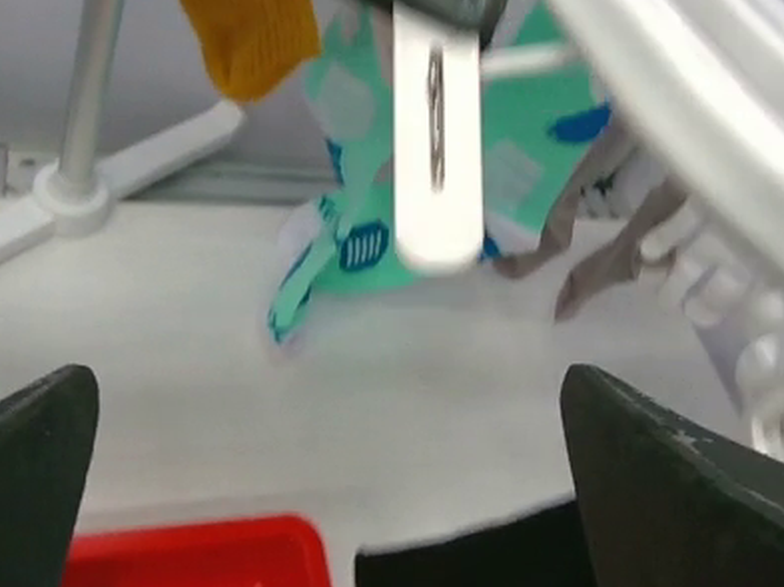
the free clip @ (433, 140) horizontal offset from tool tip: Right: 18 mm.
the orange-yellow sock @ (240, 10) L-R distance from jaws: Left: 36 mm.
